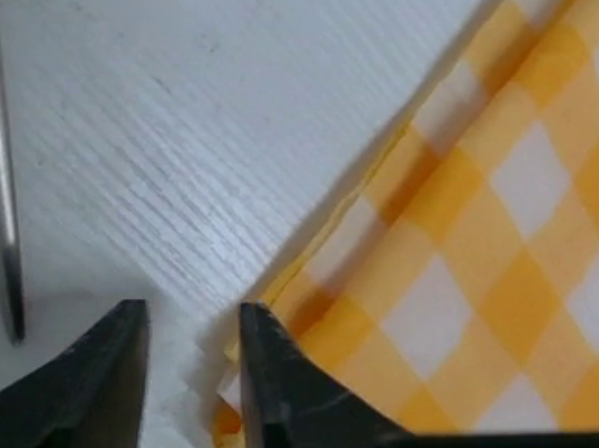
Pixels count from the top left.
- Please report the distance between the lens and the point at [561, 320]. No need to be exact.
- 0.23 m
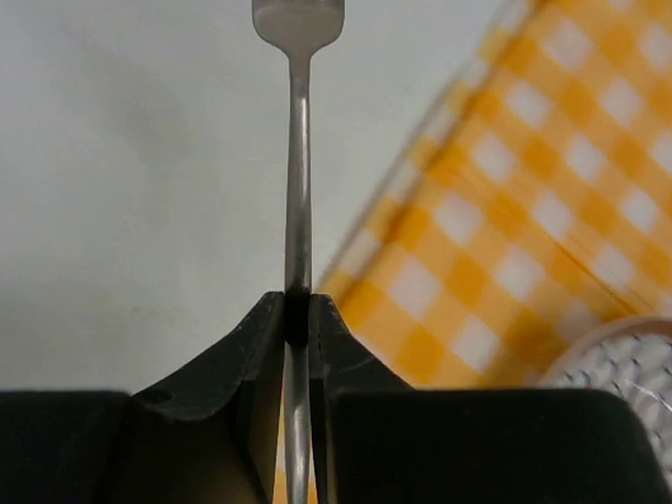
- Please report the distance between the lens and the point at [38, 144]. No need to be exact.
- 0.23 m
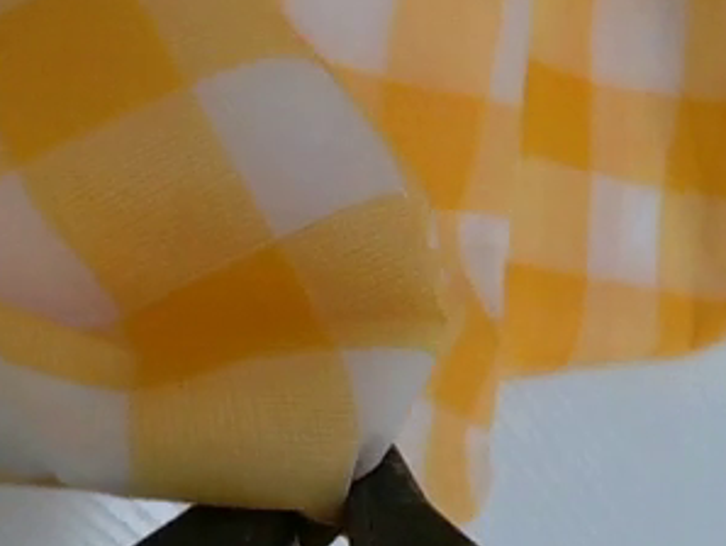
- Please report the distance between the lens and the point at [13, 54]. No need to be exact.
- 0.15 m
